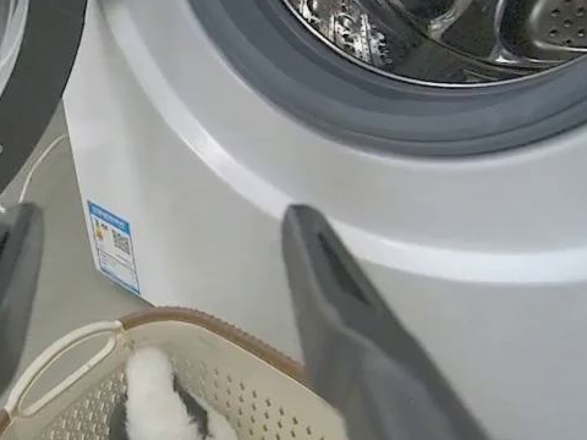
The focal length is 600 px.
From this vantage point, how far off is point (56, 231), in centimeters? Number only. 80.9
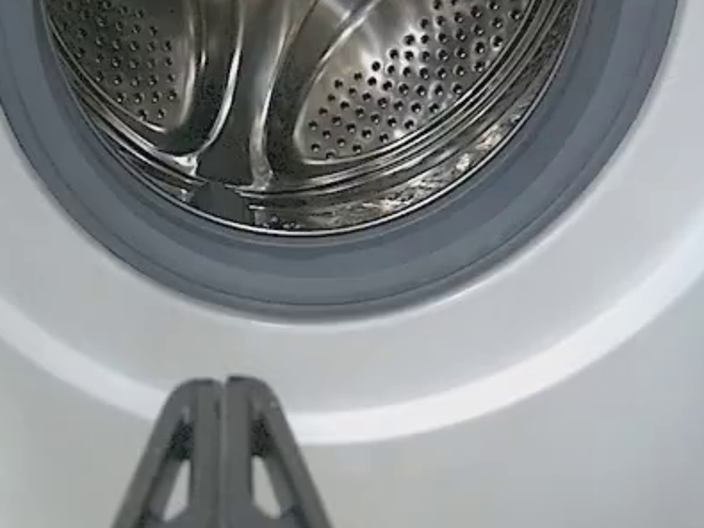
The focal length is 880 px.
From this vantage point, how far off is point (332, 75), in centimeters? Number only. 80.0
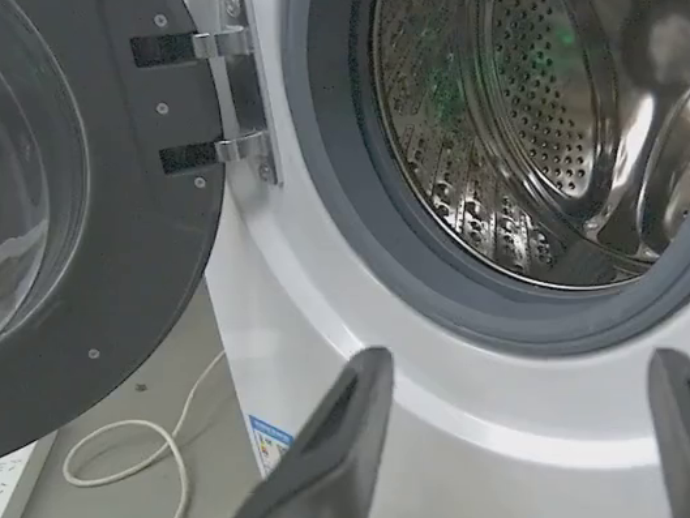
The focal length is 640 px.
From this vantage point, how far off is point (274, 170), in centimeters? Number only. 54.6
